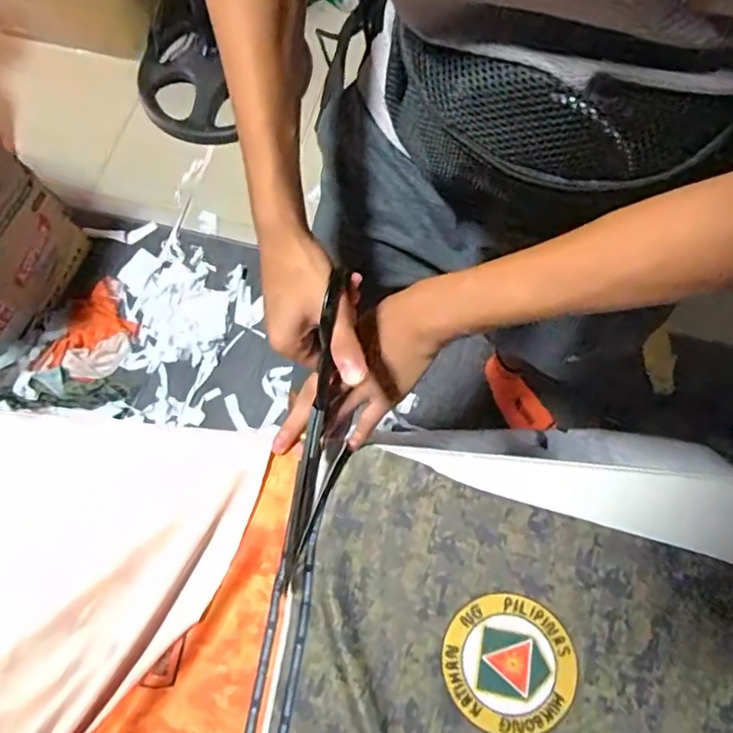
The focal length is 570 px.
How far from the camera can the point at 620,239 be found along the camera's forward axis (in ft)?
1.059

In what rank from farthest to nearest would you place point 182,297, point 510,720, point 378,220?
1. point 182,297
2. point 378,220
3. point 510,720

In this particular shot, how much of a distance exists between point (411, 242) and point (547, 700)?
367 mm

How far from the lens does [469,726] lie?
1.322 feet

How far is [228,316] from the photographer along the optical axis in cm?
133.7

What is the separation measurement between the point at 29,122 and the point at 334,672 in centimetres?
175.4

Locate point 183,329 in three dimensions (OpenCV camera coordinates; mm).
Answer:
(-424, -86, 1310)

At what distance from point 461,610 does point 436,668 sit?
0.147ft

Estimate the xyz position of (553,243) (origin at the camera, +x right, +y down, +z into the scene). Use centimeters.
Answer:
(11.8, -7.7, 35.5)

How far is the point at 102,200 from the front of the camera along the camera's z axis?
149.6 cm

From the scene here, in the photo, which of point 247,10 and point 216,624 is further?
point 216,624

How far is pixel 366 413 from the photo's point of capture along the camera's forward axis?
45.4cm

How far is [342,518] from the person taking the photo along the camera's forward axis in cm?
44.9

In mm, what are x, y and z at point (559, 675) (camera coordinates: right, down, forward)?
(139, 223, 408)

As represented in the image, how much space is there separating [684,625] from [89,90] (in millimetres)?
1869

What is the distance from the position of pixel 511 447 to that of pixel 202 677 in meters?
0.762

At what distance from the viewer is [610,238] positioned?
328 millimetres

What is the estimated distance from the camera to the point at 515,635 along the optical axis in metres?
0.418

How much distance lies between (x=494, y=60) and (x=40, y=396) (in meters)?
1.256

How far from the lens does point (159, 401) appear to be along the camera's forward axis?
1.278 meters

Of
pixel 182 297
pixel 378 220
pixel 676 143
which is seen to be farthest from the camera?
pixel 182 297

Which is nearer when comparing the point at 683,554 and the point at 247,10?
the point at 247,10
